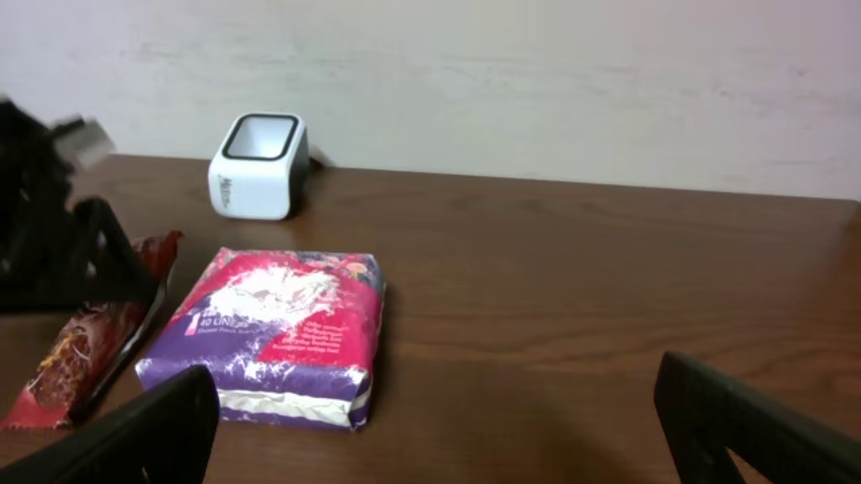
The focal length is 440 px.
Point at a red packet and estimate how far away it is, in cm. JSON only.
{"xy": [102, 335], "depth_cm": 28.0}
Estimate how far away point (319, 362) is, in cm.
24.2
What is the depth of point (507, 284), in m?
0.394
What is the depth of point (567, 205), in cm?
53.3
